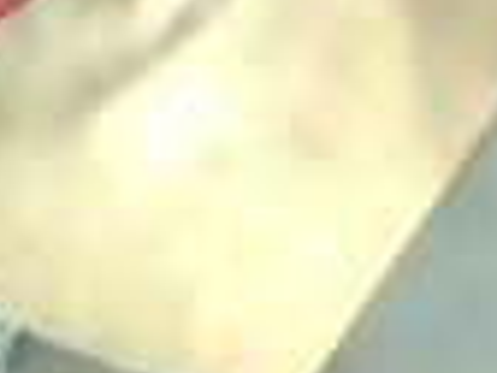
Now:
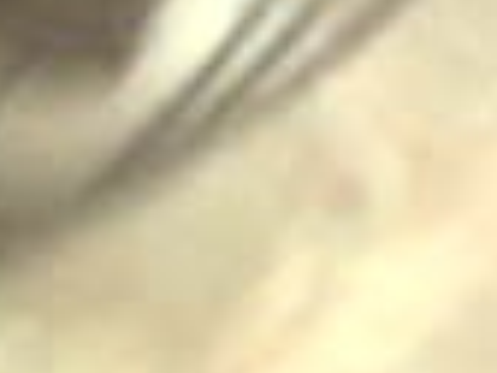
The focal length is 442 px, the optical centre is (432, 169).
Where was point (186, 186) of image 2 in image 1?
[107, 90]
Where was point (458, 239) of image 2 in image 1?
[228, 107]
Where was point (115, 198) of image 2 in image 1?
[81, 99]
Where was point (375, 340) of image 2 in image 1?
[206, 172]
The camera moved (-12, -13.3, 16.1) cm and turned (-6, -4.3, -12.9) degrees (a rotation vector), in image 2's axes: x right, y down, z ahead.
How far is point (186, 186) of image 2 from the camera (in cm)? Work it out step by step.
Match in image 1: (107, 90)
Lens distortion: too large to triangulate
Depth ~ 10.7 cm
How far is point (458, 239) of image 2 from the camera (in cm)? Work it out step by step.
Match in image 1: (228, 107)
Lens distortion: too large to triangulate
Depth ~ 15.2 cm
